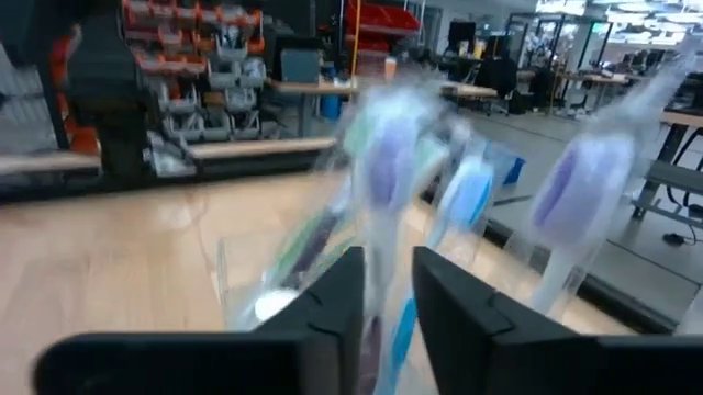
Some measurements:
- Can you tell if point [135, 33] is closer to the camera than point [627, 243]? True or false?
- True
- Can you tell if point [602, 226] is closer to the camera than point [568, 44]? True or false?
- True
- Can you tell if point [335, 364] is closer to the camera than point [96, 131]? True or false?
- True
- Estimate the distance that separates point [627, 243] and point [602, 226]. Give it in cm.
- ~280.7 cm
